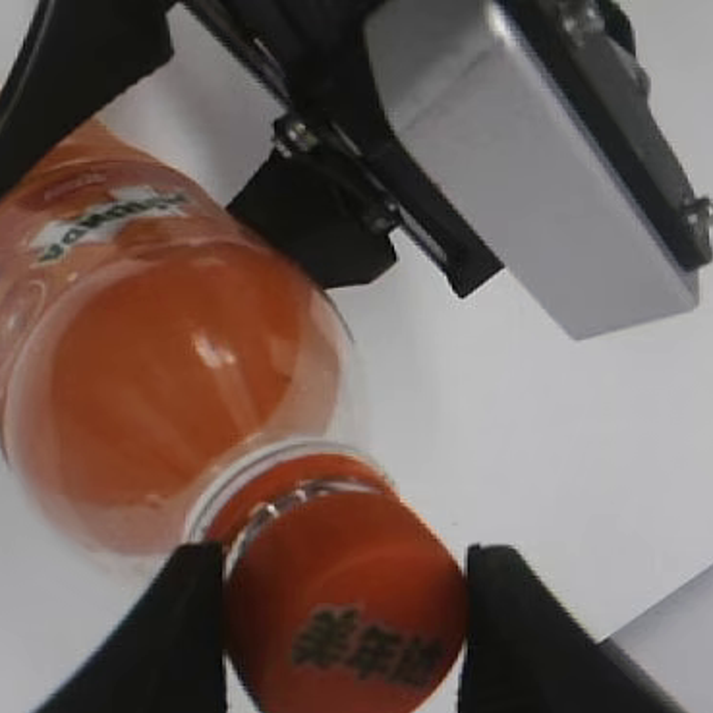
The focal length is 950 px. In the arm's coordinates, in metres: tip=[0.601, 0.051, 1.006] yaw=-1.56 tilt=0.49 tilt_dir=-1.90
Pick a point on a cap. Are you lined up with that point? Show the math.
Cap: at (344, 623)
Spot straight below the gripper: (349, 627)
Error right in the picture ≈ -0.006 m
Error up in the picture ≈ 0.012 m
Picture right, in the arm's axes = (cos(yaw), sin(yaw)) = (cos(-1.56), sin(-1.56)) = (0.011, -1.000)
Picture up, in the arm's axes = (-sin(yaw), cos(yaw)) = (1.000, 0.011)
Move = error right × picture right + error up × picture up = -0.006 × (0.011, -1.000) + 0.012 × (1.000, 0.011) = (0.012, 0.006) m
New position = tip + move = (0.601, 0.051) + (0.012, 0.006) = (0.613, 0.057) m
Distance to move = √(0.012² + 0.006²) = 0.013 m
Lined up (within 0.02 m)? 0.013 < 0.02, so yes
